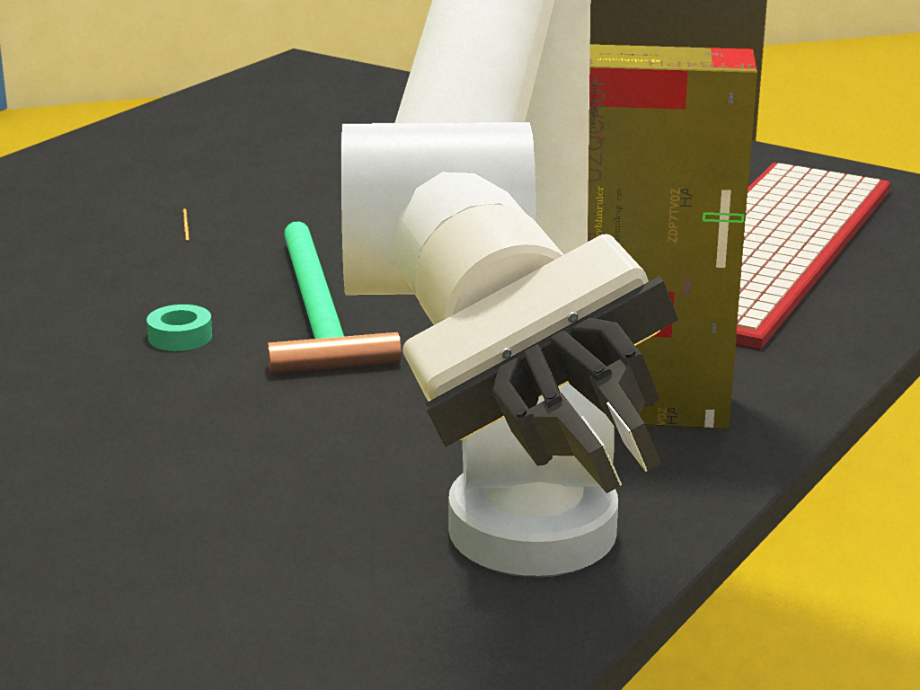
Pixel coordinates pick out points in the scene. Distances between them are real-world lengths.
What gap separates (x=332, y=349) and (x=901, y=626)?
1320mm

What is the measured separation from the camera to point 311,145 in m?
1.999

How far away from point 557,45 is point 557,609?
36.9 cm

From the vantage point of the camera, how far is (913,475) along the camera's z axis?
2.877m

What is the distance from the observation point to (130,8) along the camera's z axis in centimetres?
457.8

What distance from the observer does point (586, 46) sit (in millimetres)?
1132

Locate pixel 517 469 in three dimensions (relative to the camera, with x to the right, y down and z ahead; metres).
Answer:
(0.039, 0.083, 1.174)

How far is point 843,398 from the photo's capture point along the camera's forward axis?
143.7 cm

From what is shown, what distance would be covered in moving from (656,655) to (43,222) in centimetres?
109.8

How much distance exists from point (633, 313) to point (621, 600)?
426mm

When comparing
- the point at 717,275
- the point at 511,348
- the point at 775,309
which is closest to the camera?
the point at 511,348

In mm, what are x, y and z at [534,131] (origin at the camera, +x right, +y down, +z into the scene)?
(48, -137, 1125)

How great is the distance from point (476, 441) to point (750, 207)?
27.87 inches

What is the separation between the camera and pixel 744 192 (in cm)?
130.2

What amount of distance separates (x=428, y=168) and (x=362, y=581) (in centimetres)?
39.6

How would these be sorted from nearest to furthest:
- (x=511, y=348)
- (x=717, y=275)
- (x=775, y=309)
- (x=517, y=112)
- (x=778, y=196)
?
(x=511, y=348) < (x=517, y=112) < (x=717, y=275) < (x=775, y=309) < (x=778, y=196)

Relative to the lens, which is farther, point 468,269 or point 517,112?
point 517,112

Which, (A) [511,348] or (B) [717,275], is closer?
(A) [511,348]

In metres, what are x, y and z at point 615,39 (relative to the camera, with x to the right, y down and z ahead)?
(0.233, -0.457, 2.617)

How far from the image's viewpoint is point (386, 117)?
82.32 inches

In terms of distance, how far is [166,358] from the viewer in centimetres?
150.1

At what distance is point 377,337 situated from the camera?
1.478m

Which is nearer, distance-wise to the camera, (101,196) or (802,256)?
(802,256)
